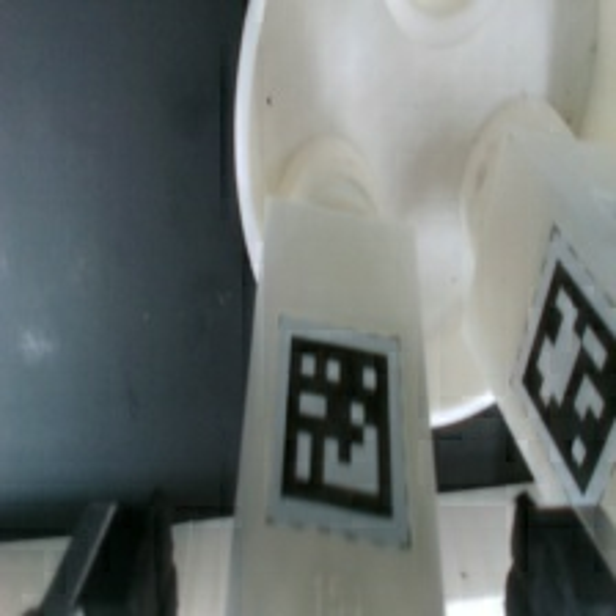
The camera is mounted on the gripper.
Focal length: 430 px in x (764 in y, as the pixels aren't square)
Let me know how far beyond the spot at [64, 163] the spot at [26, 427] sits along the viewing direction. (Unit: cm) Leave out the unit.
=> 3.5
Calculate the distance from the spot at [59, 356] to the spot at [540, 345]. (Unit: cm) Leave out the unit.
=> 15.8
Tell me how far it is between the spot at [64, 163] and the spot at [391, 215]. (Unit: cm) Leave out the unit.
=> 10.4
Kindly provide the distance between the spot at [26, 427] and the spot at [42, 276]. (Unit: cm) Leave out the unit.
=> 4.5
